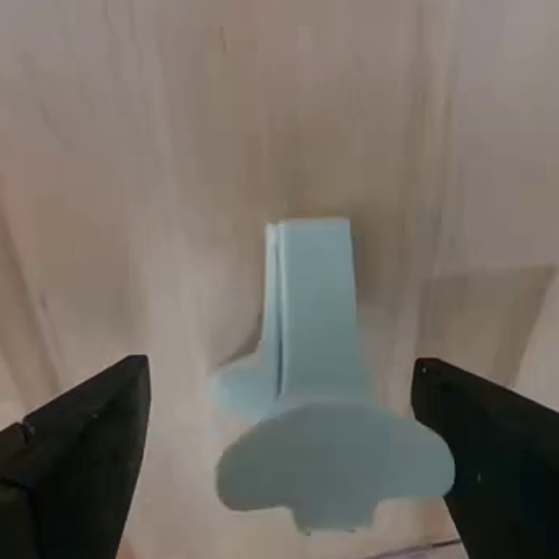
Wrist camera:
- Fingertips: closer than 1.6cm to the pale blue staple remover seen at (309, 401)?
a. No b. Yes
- a. No
